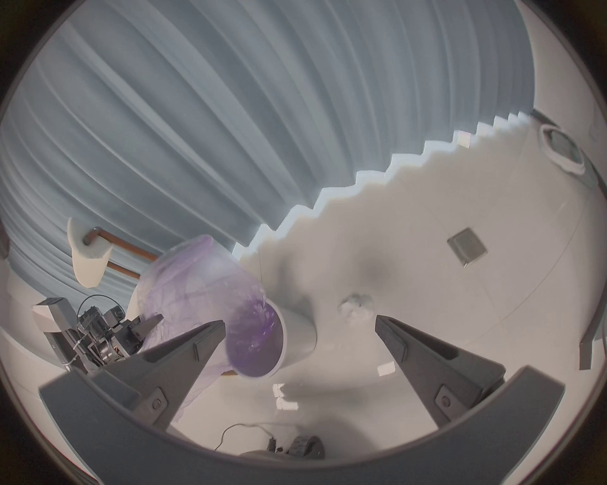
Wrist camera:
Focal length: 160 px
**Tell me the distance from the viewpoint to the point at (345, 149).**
23.5 in

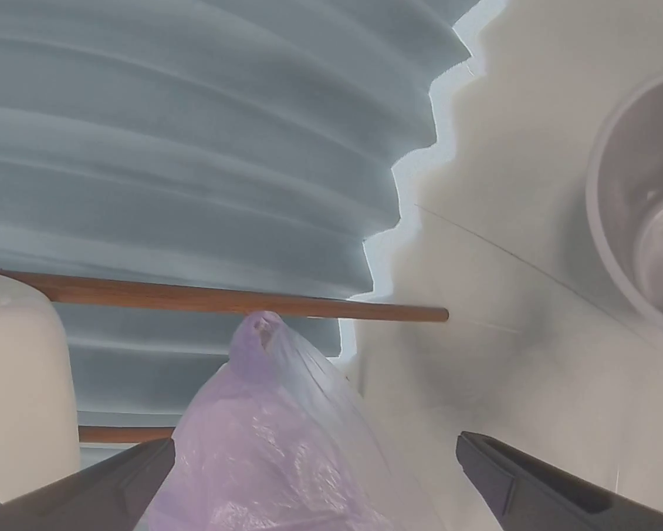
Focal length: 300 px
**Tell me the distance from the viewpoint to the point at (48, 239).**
15.1 in

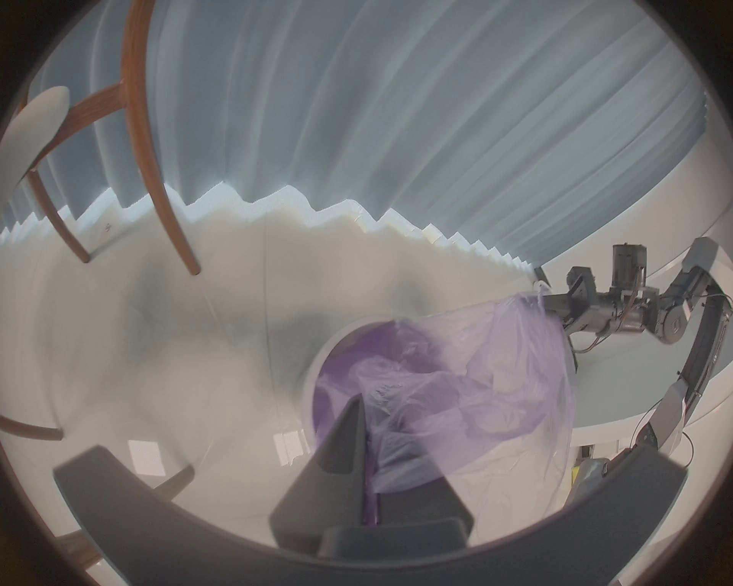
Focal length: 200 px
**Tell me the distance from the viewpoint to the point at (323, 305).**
19.5 in

